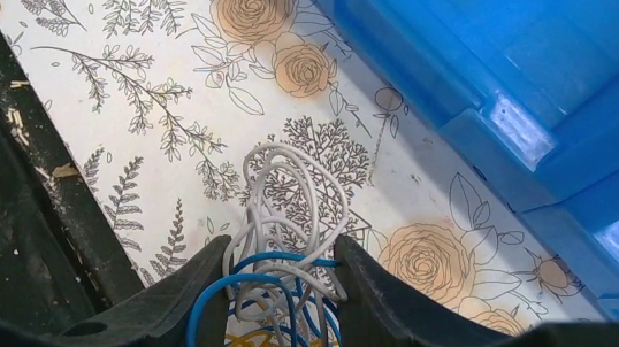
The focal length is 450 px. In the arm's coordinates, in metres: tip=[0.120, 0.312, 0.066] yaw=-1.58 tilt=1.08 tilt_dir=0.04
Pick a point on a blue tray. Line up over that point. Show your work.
Blue tray: pixel (507, 17)
Going straight down, the gripper lands at: (294, 256)
Gap right in the picture ~ 0.100 m
Gap up in the picture ~ 0.109 m
Picture right, in the arm's axes = (cos(yaw), sin(yaw)) = (cos(-1.58), sin(-1.58)) = (-0.009, -1.000)
Picture up, in the arm's axes = (-sin(yaw), cos(yaw)) = (1.000, -0.009)
Move = gap right * picture right + gap up * picture up = 0.100 * (-0.009, -1.000) + 0.109 * (1.000, -0.009) = (0.108, -0.101) m
Target = tip + move = (0.120, 0.312) + (0.108, -0.101) = (0.228, 0.211) m
Distance to move = sqrt(0.108**2 + (-0.101)**2) = 0.148 m
Lined up already (within 0.02 m)? 0.148 >= 0.02, so no
